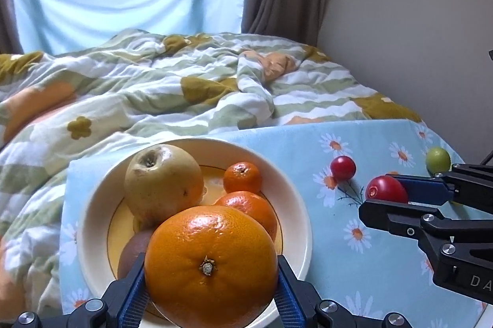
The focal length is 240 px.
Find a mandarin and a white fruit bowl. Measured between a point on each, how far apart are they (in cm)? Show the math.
Mandarin: pixel (243, 174), depth ≈ 22.3 cm
White fruit bowl: pixel (208, 151), depth ≈ 25.6 cm
Offset in the image plane ≈ 4.3 cm
Depth offset = 25.6 − 22.3 = 3.3 cm
Straight-line distance = √(offset in the image plane² + depth offset²) = √(4.3² + 3.3²) = 5.4 cm
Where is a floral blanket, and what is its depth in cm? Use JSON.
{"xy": [21, 137], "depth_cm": 48.4}
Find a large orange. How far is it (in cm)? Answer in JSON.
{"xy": [210, 262], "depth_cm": 8.3}
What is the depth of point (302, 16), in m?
1.088
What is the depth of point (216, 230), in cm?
9.1
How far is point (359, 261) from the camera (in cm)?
21.4
